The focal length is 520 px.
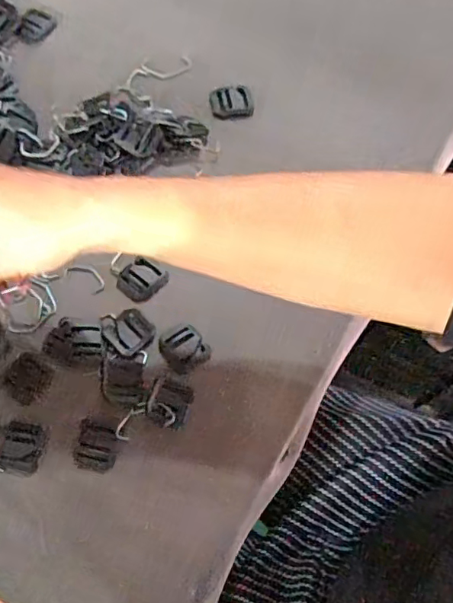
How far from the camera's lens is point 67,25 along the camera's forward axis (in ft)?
1.771

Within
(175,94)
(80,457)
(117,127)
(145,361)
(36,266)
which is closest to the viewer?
(36,266)

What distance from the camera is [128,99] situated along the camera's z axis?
0.501m

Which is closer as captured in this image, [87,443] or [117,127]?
[87,443]

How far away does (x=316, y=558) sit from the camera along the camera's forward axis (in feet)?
1.419

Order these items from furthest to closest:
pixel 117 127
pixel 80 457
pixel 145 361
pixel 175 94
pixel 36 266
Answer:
1. pixel 175 94
2. pixel 117 127
3. pixel 145 361
4. pixel 80 457
5. pixel 36 266

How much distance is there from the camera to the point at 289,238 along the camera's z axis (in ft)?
1.025

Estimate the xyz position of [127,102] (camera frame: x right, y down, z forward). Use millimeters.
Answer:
(-90, -159, 495)

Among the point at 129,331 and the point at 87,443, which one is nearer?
the point at 87,443

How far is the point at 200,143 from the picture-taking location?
483 mm

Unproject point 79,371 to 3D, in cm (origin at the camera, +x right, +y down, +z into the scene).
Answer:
(-10.8, 5.2, 36.7)

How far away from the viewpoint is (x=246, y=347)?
400mm

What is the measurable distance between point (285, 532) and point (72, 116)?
0.405 meters

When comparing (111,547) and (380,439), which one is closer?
(111,547)

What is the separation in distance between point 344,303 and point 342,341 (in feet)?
0.269

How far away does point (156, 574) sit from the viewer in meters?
0.317

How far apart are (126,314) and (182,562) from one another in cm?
18.9

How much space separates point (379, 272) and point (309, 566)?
268 millimetres

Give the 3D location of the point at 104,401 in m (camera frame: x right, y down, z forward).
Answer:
(-0.088, 0.072, 0.359)

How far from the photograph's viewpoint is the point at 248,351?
39.9cm

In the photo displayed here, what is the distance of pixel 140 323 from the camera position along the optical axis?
1.295 feet

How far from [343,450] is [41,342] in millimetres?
292

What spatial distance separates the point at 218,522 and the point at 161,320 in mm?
157
